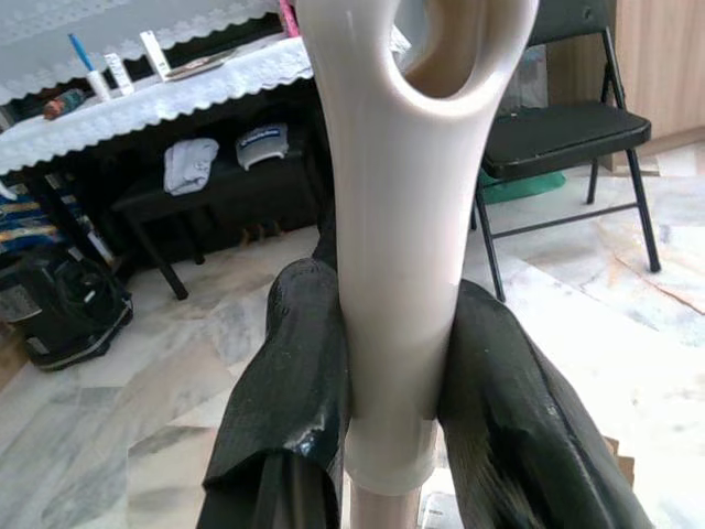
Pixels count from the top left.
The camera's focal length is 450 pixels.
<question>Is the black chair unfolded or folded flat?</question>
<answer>Unfolded</answer>
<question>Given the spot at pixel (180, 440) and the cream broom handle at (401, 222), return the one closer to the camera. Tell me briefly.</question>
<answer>The cream broom handle at (401, 222).</answer>
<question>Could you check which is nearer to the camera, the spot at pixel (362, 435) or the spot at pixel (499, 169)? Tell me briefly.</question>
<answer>The spot at pixel (362, 435), by the look of it.</answer>
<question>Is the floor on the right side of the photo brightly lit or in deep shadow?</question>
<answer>Brightly lit</answer>
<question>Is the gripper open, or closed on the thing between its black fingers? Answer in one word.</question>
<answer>Closed</answer>
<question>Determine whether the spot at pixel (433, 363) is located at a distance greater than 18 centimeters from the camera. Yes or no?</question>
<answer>no</answer>
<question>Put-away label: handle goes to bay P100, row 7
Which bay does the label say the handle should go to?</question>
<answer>P100</answer>
